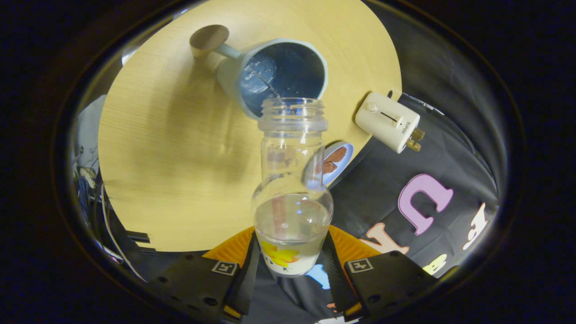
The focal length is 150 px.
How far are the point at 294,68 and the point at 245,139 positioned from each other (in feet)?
0.544

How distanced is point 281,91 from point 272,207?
145mm

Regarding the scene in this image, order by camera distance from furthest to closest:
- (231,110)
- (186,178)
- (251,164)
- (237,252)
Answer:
(251,164) > (186,178) > (231,110) > (237,252)

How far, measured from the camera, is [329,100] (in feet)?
0.969

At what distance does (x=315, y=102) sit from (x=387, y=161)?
2.484 feet

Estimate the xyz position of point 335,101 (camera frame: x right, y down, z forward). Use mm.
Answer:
(107, -161, 306)

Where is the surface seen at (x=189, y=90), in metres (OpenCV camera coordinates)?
(-0.128, -0.108, 0.140)

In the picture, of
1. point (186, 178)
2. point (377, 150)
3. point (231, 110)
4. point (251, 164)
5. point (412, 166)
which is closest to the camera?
point (231, 110)

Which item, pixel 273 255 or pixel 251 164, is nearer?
pixel 273 255

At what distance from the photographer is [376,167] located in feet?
2.219

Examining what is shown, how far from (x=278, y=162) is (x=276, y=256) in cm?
8.8

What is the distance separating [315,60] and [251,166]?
10.12 inches

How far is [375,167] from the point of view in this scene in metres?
0.681

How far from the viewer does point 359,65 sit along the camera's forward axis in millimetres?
249

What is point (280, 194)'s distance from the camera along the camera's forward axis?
90 mm

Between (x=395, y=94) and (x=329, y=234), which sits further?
(x=395, y=94)

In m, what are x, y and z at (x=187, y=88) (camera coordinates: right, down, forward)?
(-0.130, -0.111, 0.135)

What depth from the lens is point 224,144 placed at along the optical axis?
0.236 metres

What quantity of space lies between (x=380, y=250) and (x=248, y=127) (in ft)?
2.750

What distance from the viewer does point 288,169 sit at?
87 millimetres

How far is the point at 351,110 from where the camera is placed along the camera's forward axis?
360 millimetres

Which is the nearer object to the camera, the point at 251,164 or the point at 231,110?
the point at 231,110

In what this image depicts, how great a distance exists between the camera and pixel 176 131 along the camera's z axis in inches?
6.56
